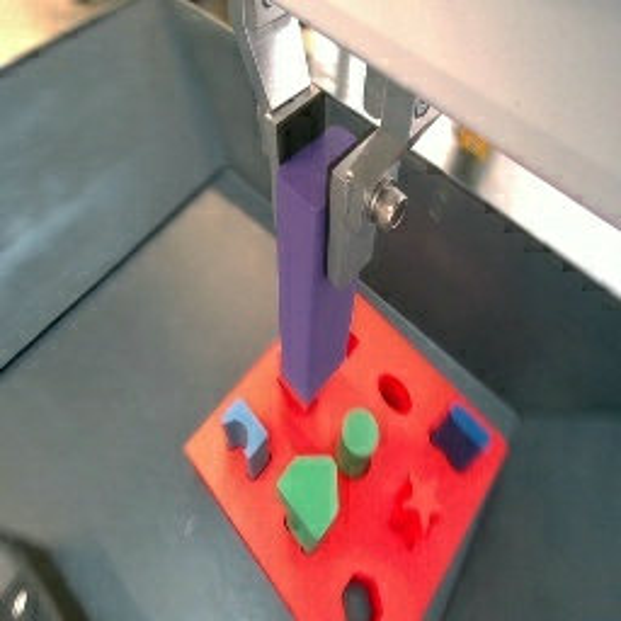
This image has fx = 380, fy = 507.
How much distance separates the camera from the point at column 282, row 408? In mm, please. Maybe 389 mm.
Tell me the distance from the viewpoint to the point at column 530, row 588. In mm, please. I'd estimate 328 mm.
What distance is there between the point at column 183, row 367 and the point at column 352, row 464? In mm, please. Estimated: 231 mm.
